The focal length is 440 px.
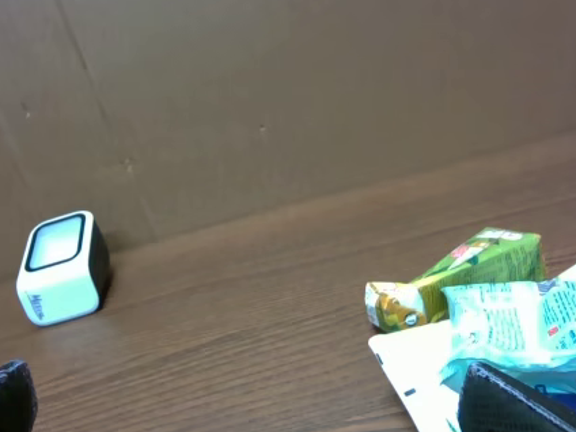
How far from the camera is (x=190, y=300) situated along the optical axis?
1.531ft

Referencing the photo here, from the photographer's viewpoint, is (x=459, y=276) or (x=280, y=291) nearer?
(x=459, y=276)

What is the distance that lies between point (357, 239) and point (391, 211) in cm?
6.8

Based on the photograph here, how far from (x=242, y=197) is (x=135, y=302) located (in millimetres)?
214

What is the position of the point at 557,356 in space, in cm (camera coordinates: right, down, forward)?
(12.3, 6.5, 21.3)

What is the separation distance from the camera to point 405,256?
1.476ft

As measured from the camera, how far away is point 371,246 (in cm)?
48.0

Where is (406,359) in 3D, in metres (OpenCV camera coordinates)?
(0.074, 0.090, 0.283)

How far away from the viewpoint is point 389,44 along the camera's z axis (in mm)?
559

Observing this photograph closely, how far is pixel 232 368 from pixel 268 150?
32.3 centimetres

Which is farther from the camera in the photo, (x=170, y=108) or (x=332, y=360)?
(x=170, y=108)

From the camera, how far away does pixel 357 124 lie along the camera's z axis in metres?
0.595

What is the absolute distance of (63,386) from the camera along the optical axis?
0.387 metres

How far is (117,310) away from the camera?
485 millimetres

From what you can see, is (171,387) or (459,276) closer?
(459,276)

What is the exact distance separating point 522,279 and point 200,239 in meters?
0.393

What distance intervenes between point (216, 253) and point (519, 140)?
0.432m

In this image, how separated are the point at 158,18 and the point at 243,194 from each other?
0.822 ft

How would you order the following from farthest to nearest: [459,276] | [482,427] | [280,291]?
[280,291]
[459,276]
[482,427]

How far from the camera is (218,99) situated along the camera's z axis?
1.860 feet

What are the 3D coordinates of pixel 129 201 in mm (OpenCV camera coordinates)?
(-228, -20, 615)

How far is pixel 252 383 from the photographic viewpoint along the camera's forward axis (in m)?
0.341

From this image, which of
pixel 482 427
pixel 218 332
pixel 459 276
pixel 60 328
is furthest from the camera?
pixel 60 328
